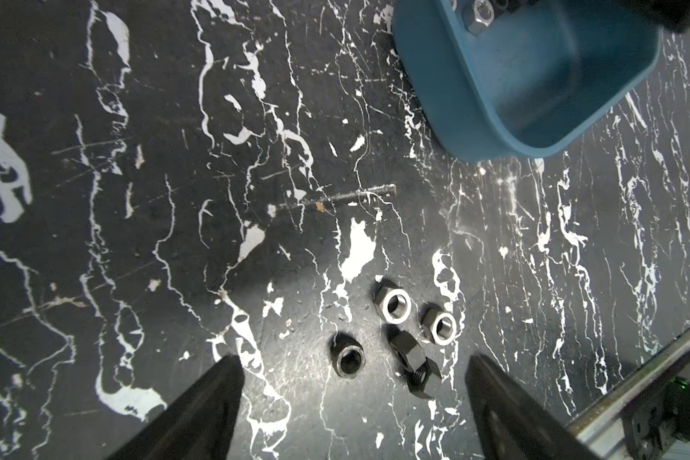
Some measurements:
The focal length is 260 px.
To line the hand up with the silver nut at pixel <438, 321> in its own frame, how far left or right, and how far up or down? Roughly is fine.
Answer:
Right by 7 cm, then down by 8 cm
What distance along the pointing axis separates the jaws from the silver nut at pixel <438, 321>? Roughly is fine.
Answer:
9 cm
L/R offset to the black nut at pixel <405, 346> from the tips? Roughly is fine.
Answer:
Right by 3 cm
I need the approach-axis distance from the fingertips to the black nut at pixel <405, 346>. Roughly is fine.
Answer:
6 cm
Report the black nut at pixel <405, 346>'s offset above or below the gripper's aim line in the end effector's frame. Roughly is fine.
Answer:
Down by 7 cm
